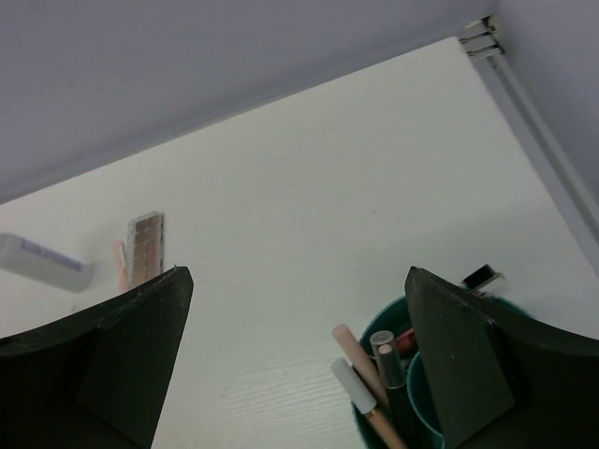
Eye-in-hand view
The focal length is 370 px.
**After a top-bottom mirror of this image, would the brown-pink palette sit in the right or left half?
[A] left [B] right**
[A]

**If the arm jogs its gripper a bit to the left in the camera image, does that move it away from or toward the brown-pink palette?
[A] away from [B] toward**
[B]

